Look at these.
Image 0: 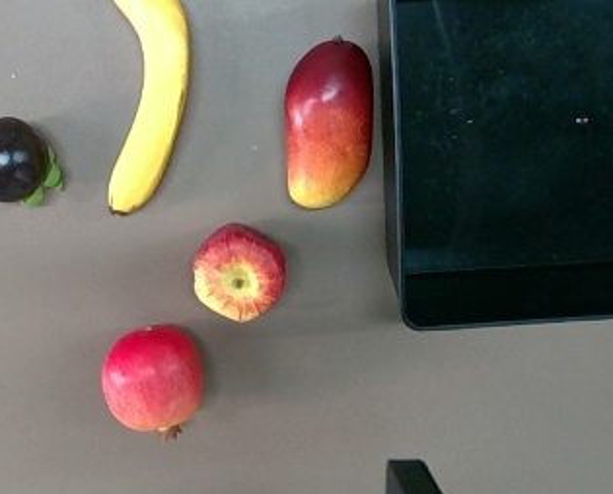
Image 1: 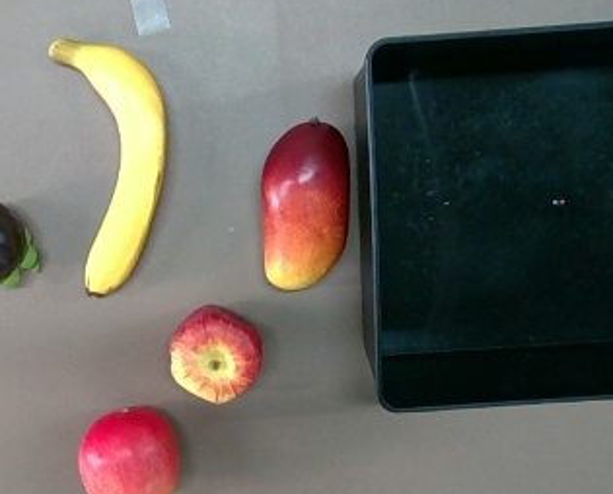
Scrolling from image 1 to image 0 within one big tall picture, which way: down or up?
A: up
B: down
B
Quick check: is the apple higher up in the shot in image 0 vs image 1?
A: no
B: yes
B
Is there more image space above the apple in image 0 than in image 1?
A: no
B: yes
A
